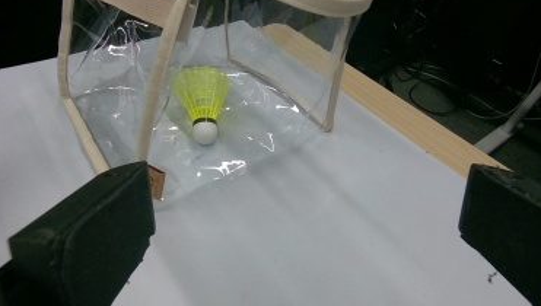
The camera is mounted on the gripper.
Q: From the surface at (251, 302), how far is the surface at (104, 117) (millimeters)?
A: 264 mm
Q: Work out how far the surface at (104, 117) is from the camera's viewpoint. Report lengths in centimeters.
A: 36.5 cm
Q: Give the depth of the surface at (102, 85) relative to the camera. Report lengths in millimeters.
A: 393 mm
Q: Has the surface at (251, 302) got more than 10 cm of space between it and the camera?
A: yes
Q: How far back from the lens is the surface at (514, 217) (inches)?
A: 2.8 in
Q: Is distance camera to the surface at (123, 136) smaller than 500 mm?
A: yes
